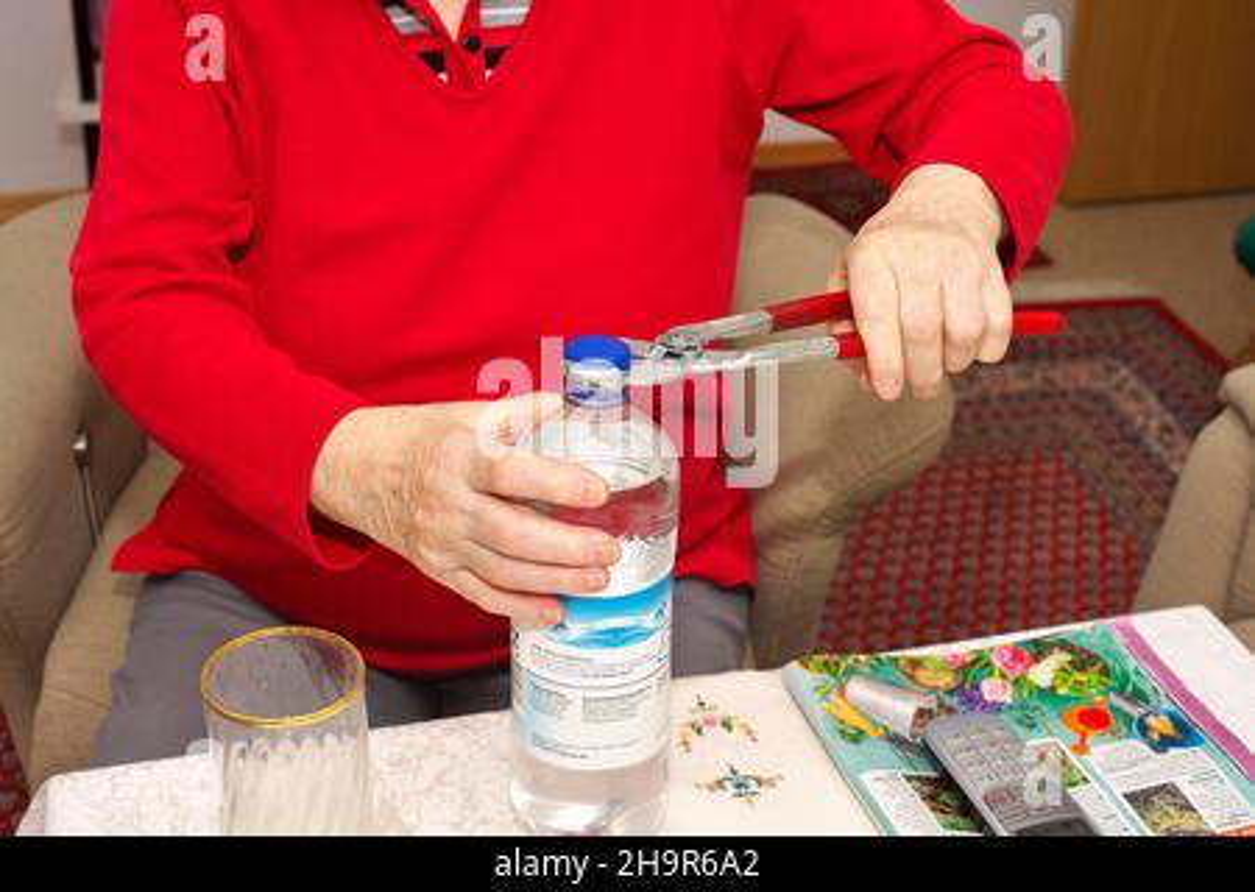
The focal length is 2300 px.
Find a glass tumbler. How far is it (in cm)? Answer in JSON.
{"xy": [288, 734], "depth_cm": 124.1}
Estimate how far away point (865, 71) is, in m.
1.641
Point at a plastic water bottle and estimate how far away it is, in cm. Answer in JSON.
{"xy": [606, 628], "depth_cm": 124.3}
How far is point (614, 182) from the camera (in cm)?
156.6
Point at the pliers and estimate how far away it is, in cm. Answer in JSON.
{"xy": [776, 319], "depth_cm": 138.6}
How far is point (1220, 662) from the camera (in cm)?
144.6
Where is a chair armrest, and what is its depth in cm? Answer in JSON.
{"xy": [815, 436], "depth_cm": 177.5}
